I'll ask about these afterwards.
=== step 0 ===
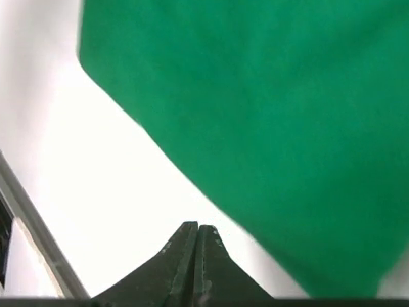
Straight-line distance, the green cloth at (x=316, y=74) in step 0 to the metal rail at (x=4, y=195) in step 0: thirty-seven centimetres.
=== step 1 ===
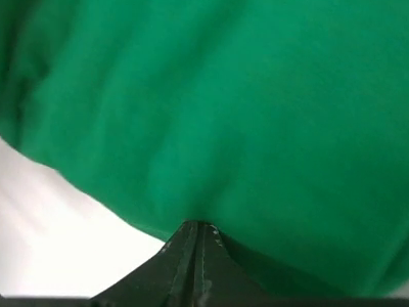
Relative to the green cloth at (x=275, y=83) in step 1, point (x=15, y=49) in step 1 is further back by seven centimetres.
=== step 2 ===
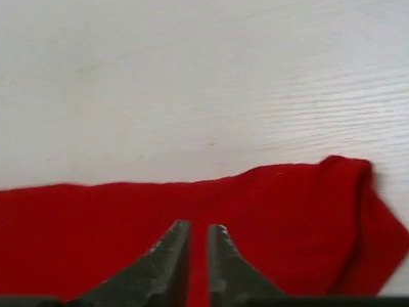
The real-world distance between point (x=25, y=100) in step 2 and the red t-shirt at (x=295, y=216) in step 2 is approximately thirty-two centimetres.
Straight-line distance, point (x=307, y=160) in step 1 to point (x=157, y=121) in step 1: six centimetres.
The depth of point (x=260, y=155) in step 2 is twenty-seven centimetres.
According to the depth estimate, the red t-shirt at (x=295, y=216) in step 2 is twenty-four centimetres from the camera.
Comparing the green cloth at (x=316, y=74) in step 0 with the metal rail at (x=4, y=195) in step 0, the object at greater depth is the metal rail.
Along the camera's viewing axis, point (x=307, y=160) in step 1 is thirteen centimetres out.
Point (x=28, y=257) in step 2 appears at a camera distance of thirty-nine centimetres.
